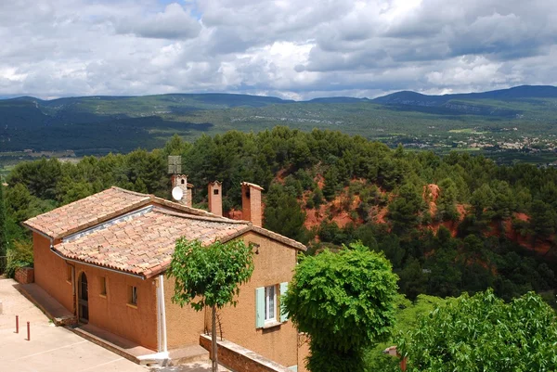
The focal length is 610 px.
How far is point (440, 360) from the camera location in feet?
25.3

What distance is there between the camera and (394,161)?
5803 centimetres

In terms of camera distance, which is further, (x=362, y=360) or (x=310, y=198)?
(x=310, y=198)

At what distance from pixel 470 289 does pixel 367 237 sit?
9016 millimetres

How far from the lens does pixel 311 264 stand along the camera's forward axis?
13.2 metres

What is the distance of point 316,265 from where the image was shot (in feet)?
43.1

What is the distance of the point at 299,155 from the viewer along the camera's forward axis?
5909 cm

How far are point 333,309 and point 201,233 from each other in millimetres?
4998

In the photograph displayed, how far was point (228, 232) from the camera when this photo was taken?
15.8 meters

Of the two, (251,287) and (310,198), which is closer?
(251,287)

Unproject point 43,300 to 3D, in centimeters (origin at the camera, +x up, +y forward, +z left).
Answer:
(-372, 1997, 766)

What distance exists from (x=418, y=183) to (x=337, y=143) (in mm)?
8766

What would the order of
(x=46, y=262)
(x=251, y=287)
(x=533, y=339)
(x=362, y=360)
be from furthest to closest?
(x=46, y=262) > (x=251, y=287) > (x=362, y=360) > (x=533, y=339)

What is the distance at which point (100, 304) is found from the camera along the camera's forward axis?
648 inches

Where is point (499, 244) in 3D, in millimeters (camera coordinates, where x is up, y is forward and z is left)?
(-5028, 52750, -19034)

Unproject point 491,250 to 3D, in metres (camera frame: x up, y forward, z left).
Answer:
(-5.41, 51.81, -17.99)

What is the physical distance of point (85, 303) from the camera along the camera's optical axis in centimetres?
1738

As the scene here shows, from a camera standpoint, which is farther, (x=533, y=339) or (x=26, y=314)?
(x=26, y=314)

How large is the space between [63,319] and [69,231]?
2530 mm

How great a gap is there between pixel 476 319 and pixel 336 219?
47696mm

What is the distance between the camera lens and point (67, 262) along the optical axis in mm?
17938

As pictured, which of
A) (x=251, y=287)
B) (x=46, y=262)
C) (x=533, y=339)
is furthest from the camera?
(x=46, y=262)

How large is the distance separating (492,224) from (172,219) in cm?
4307
